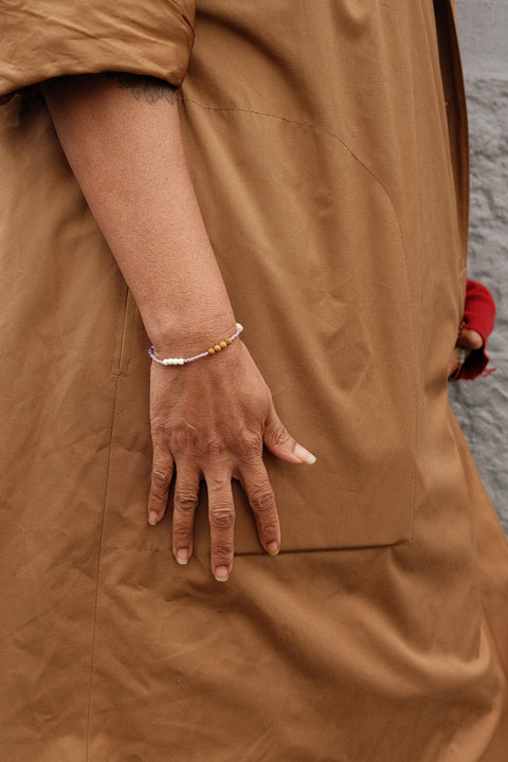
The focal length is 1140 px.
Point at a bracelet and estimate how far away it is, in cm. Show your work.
Position in the image: (200, 355)
Edges: (155, 361), (242, 329)
Span in pixels = √((242 - 155)² + (361 - 329)²) = 93 px
Physical span ≈ 7.0 cm
Depth = focal length × physical span / span in pixels = 1140 × 7.0 / 93 = 85.8 cm
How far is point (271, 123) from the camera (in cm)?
91.1
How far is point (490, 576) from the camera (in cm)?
116.8
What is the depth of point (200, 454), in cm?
87.6
